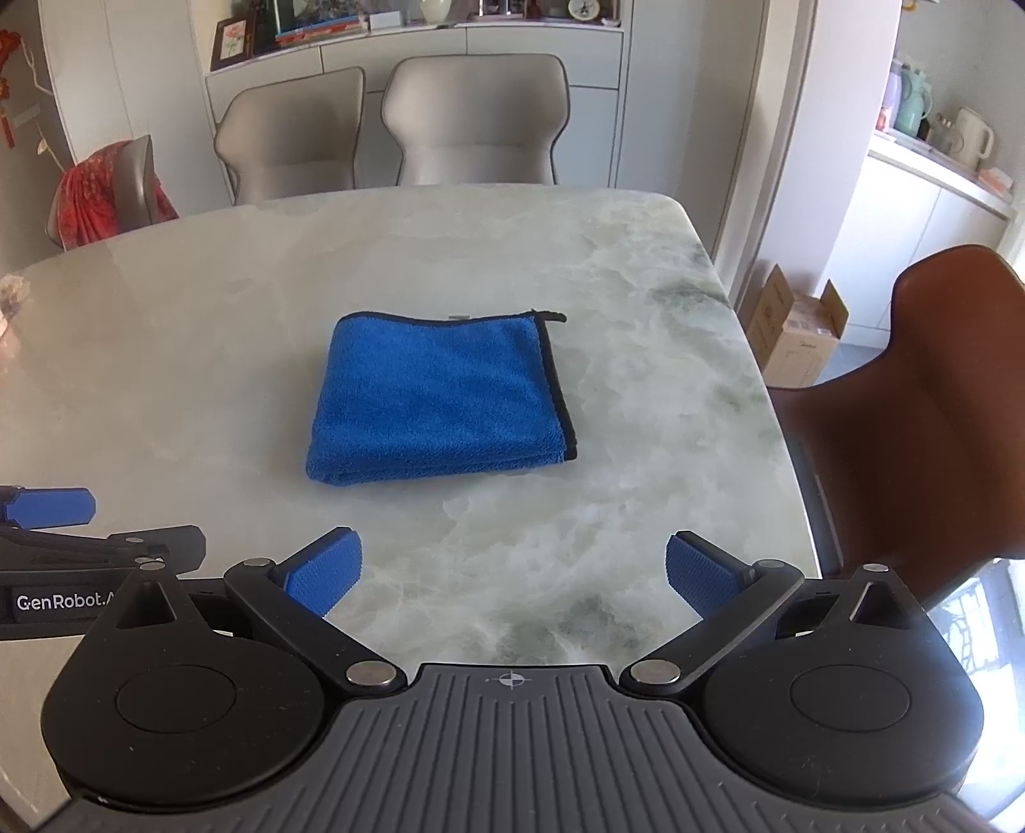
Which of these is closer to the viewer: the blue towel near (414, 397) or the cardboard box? The blue towel.
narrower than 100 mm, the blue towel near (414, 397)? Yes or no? No.
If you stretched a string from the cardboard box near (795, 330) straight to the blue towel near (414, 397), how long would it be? About 1160 mm.
